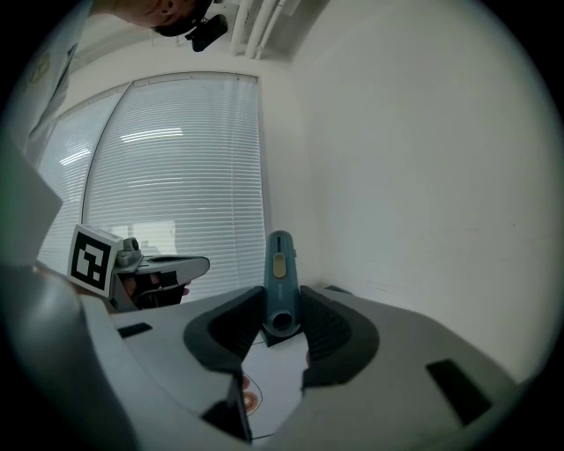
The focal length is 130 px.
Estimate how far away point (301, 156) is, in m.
0.762
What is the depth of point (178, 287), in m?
0.156
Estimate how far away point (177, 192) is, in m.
0.535
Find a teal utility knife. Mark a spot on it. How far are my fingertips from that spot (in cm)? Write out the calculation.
Where the fingertips would meet: at (274, 286), depth ≈ 10.7 cm
Teal utility knife: at (280, 282), depth ≈ 10.5 cm
Ahead = object depth - fingertip depth = 10.5 - 10.7 = -0.2 cm
Right of the fingertips ≈ 0.6 cm
Down from the fingertips ≈ -0.5 cm
Total distance = sqrt(ahead^2 + right^2 + down^2) = sqrt((-0.2)^2 + 0.6^2 + (-0.5)^2) = 0.8 cm
